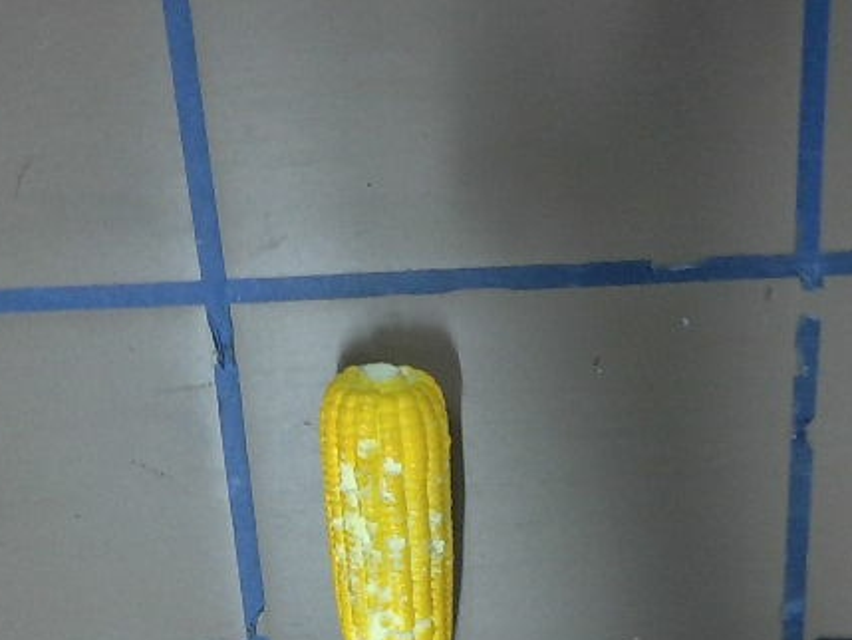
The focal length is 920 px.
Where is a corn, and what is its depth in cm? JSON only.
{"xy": [382, 420], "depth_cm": 33.8}
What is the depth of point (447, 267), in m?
0.370
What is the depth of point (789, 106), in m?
0.352
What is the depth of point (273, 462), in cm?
39.3
